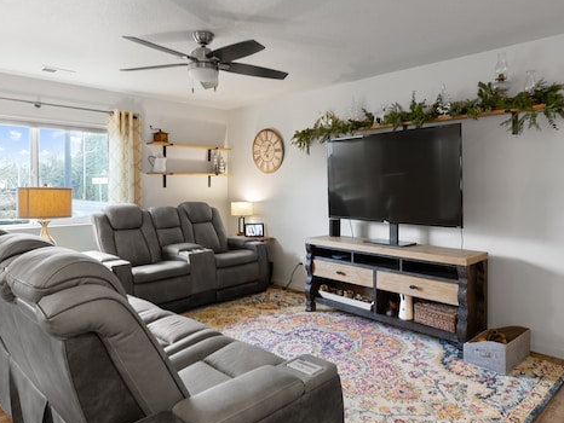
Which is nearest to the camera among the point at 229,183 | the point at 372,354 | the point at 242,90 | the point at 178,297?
the point at 372,354

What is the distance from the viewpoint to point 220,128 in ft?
19.5

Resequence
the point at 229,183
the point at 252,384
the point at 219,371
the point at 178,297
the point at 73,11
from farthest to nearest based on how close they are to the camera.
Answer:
the point at 229,183 → the point at 178,297 → the point at 73,11 → the point at 219,371 → the point at 252,384

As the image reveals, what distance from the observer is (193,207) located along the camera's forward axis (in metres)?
5.01

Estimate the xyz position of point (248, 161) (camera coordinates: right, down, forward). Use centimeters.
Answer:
(-47, -70, 568)

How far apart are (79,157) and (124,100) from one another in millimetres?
882

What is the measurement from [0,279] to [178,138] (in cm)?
445

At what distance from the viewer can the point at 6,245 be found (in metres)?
1.48

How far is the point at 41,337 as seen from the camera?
3.79 ft

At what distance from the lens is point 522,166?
3.43 meters

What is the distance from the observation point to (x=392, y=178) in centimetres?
386

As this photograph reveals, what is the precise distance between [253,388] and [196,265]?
3009 mm

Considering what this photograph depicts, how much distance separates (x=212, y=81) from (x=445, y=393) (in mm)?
2526

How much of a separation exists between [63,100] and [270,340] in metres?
3.40

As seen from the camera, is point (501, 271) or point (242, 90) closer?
point (501, 271)

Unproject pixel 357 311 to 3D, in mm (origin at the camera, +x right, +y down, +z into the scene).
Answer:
(699, 930, 3974)

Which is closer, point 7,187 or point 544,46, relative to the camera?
point 544,46

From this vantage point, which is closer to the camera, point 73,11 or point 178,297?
point 73,11

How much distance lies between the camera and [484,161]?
3.62 m

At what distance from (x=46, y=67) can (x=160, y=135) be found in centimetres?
158

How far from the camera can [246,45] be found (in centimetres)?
251

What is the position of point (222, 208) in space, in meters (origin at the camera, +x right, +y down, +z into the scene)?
(-0.89, -0.05, 6.05)

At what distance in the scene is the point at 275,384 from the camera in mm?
1359
